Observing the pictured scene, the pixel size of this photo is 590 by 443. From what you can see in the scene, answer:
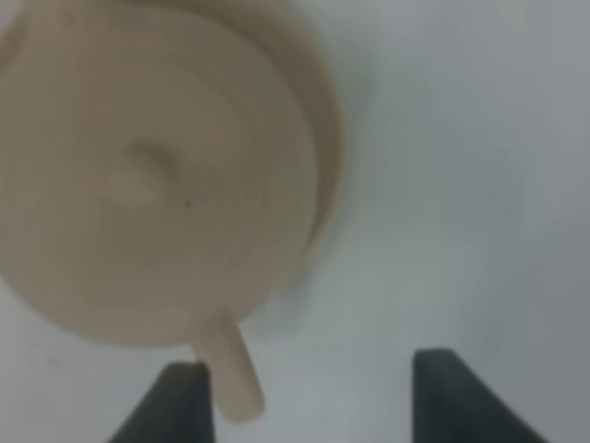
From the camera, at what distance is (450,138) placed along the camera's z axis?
27.1cm

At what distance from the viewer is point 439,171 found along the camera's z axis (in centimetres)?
27.2

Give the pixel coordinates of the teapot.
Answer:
(145,187)

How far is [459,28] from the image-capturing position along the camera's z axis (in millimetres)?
266

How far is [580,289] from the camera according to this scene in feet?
0.931

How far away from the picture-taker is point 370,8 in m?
0.261

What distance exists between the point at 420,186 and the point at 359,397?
2.89 inches

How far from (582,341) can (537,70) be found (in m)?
0.094

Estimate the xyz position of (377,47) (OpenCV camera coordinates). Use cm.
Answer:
(2.7, -5.7, 26.3)

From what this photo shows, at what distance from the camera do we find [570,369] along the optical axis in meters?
0.286

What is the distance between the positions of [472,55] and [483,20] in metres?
0.012

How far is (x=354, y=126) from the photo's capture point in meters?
0.267

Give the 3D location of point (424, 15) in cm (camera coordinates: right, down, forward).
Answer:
(4.3, -6.8, 26.4)

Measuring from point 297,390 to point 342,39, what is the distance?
0.383 feet

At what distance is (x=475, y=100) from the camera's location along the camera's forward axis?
27.1 centimetres
